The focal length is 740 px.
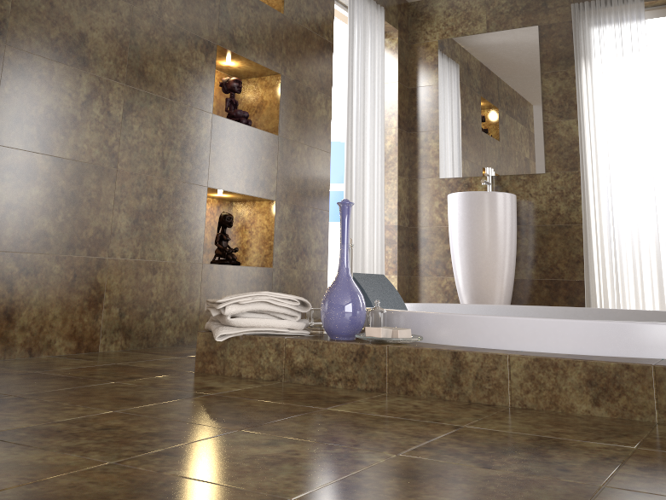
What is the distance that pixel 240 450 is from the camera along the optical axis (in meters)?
1.35

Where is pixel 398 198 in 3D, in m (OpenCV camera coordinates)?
(0.48, -0.38, 5.43)

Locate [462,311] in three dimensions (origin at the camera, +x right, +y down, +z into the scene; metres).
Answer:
(0.61, 0.27, 3.60)

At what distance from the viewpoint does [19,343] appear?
2646 mm

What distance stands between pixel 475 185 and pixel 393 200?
60cm

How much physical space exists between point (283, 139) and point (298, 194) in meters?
0.33

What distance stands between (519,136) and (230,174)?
242 centimetres

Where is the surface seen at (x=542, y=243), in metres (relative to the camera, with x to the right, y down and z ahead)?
(1.42, -0.05, 5.10)

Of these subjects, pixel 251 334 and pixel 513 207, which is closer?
pixel 251 334

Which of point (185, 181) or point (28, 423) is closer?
point (28, 423)

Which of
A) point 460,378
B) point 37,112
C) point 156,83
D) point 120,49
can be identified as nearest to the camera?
point 460,378

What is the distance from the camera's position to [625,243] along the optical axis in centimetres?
481

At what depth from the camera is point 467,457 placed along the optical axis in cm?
135

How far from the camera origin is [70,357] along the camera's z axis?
2.76m

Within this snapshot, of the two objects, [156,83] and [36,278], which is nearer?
[36,278]

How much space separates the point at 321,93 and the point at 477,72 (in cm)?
150

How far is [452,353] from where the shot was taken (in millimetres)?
2021

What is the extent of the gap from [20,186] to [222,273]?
48.3 inches

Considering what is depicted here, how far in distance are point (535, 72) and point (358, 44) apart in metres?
1.33

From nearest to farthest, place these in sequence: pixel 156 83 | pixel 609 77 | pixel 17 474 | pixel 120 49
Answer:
1. pixel 17 474
2. pixel 120 49
3. pixel 156 83
4. pixel 609 77

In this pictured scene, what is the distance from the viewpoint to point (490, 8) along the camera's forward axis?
532 centimetres

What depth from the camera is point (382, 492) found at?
112cm

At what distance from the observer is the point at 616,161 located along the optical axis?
487 centimetres
